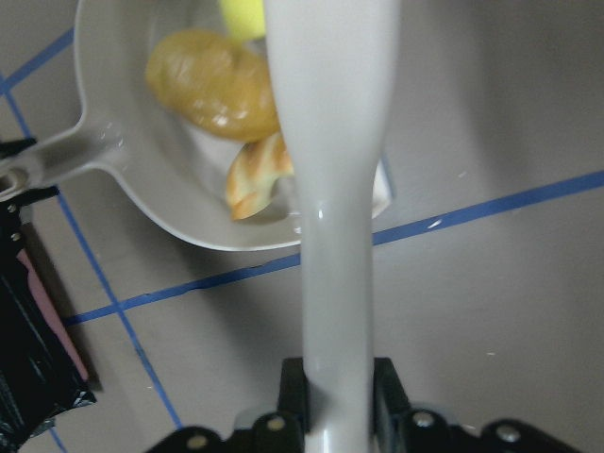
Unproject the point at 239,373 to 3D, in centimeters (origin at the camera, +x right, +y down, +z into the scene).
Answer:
(-6.1, 14.0, 42.1)

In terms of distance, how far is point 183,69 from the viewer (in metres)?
0.294

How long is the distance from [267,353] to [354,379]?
274 millimetres

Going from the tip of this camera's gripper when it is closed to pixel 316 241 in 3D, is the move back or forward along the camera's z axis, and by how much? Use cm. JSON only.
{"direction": "back", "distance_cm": 2.4}

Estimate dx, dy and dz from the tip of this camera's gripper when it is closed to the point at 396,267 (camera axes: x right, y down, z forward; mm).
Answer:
(57, -28, 165)

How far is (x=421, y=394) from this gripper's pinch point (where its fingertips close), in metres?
0.227

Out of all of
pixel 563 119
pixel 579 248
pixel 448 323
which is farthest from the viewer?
pixel 448 323

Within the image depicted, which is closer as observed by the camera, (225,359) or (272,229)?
(272,229)

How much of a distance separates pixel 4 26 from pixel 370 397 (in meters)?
0.439

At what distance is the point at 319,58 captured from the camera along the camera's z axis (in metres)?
0.127

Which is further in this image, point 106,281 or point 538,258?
point 106,281

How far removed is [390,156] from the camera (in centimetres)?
29.9

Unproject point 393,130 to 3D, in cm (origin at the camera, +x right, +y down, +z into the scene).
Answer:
(6.0, -6.5, 29.3)

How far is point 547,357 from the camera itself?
30.7 centimetres

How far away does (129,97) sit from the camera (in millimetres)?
336

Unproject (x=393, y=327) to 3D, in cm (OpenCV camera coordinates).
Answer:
(7.1, 7.8, 34.4)

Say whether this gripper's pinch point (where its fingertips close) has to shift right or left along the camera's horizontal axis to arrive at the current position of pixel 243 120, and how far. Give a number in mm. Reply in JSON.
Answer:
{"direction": "left", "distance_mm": 53}

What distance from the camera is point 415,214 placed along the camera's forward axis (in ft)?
1.007

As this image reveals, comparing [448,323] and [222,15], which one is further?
[448,323]

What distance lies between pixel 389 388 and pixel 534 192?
0.197m

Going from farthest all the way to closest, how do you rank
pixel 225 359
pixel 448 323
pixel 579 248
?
pixel 225 359, pixel 448 323, pixel 579 248

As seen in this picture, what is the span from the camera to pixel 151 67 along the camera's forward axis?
311mm

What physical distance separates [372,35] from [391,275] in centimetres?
22.7

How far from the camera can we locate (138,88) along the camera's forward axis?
1.119 ft

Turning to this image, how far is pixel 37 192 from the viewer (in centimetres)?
30.9

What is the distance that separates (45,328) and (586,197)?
1.665 ft

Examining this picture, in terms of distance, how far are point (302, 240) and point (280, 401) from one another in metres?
0.049
